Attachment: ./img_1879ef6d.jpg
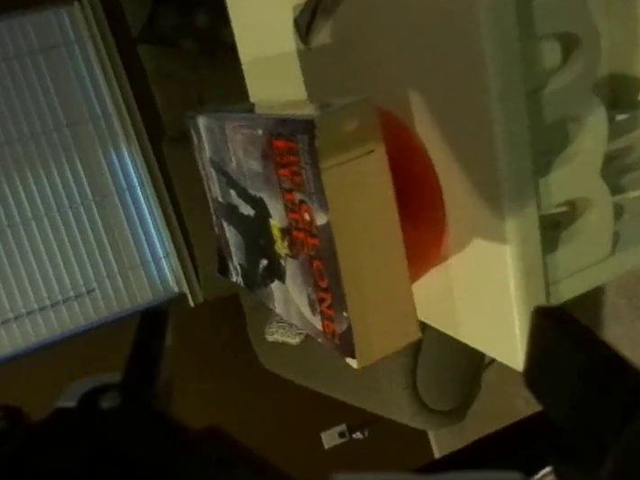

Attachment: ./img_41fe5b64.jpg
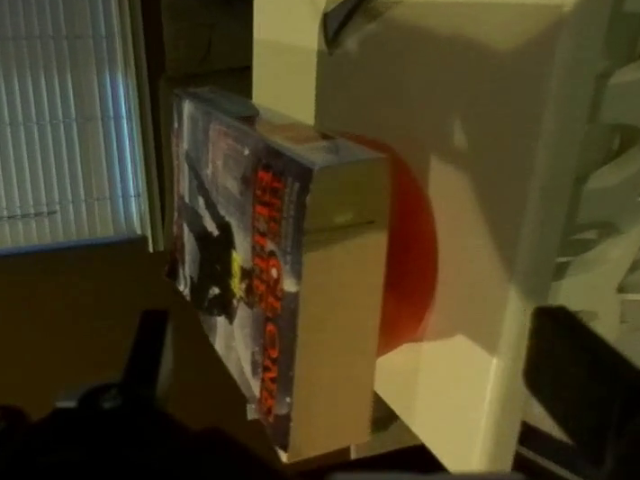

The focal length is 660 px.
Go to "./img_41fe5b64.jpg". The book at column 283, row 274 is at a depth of 21.9 cm.
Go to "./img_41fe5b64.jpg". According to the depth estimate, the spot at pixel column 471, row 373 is 26.9 cm from the camera.
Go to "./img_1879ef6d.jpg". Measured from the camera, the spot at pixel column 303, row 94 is 42.1 cm away.
